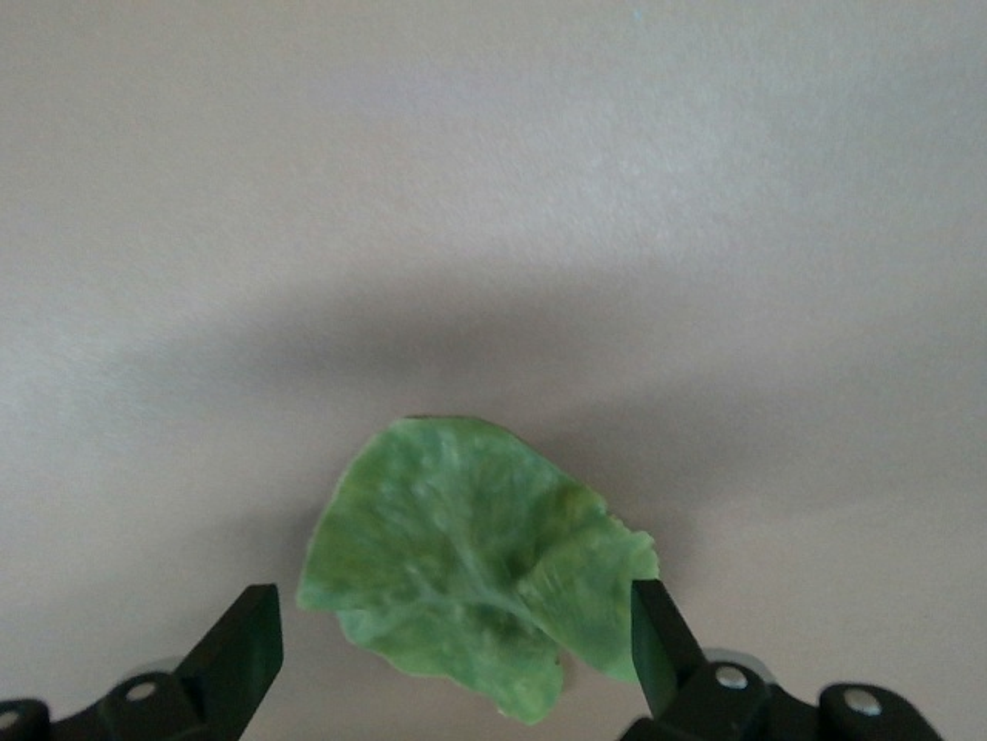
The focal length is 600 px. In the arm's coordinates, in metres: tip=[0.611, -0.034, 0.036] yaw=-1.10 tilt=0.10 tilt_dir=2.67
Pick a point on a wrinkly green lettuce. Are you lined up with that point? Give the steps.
Wrinkly green lettuce: pixel (468, 562)
Spot straight below the gripper: (472, 533)
Gap right in the picture ≈ -0.002 m
Gap up in the picture ≈ -0.011 m
Picture right, in the arm's axes = (cos(yaw), sin(yaw)) = (cos(-1.10), sin(-1.10)) = (0.454, -0.891)
Picture up, in the arm's axes = (-sin(yaw), cos(yaw)) = (0.891, 0.454)
Move = gap right × picture right + gap up × picture up = -0.002 × (0.454, -0.891) + (-0.011) × (0.891, 0.454) = (-0.011, -0.003) m
New position = tip + move = (0.611, -0.034) + (-0.011, -0.003) = (0.600, -0.037) m
Distance to move = √((-0.011)² + (-0.003)²) = 0.011 m
Lined up (within 0.02 m)? 0.011 < 0.02, so yes
